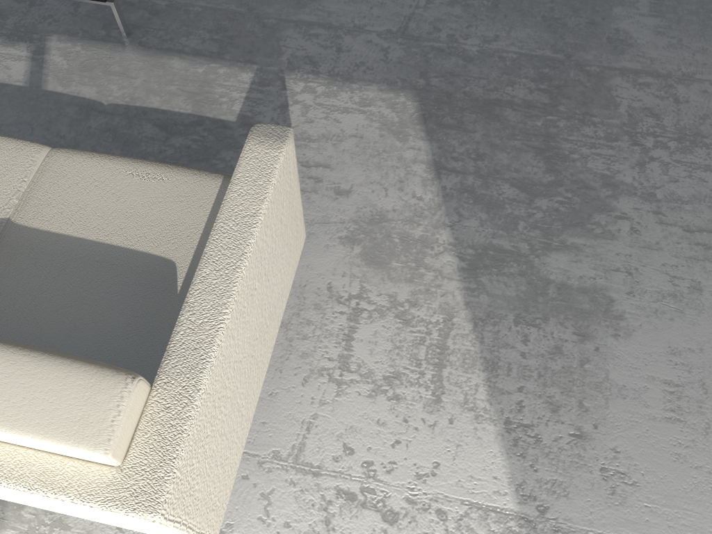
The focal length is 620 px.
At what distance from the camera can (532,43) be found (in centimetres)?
228

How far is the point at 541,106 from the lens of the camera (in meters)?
2.12

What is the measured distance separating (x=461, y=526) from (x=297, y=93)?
147 cm

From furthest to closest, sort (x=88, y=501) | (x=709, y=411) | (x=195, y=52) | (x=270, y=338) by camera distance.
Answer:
1. (x=195, y=52)
2. (x=709, y=411)
3. (x=270, y=338)
4. (x=88, y=501)

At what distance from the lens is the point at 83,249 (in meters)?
1.39

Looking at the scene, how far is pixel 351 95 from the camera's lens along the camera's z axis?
7.04ft

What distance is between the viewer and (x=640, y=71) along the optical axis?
7.23 feet

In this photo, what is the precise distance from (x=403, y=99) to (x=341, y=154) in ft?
1.06

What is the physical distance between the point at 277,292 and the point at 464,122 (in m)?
1.01

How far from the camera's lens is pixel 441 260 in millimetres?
1824

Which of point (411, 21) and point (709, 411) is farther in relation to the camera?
point (411, 21)

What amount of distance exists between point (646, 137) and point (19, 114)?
6.94 feet

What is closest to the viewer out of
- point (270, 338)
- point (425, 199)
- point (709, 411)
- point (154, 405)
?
point (154, 405)

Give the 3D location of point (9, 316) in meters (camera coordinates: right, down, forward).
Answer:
(-0.74, 0.11, 1.32)

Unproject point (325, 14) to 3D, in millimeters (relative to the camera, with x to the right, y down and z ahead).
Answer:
(-115, -963, 2349)

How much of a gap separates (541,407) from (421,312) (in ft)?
1.32

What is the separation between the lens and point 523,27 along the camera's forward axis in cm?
232

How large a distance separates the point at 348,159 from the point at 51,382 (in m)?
1.26

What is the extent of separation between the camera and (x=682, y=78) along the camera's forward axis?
7.18 ft

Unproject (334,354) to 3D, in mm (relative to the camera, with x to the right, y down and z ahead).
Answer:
(-60, 239, 1678)

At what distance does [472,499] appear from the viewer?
4.92 ft

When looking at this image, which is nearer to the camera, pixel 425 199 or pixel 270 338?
pixel 270 338

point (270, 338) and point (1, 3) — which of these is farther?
point (1, 3)
